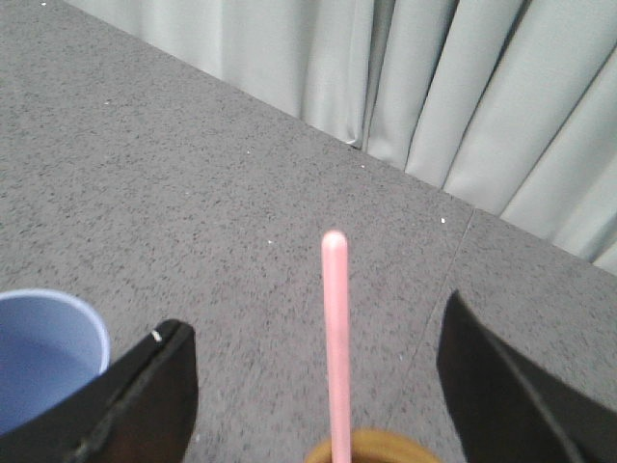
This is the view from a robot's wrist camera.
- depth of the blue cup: 25 cm
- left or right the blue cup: left
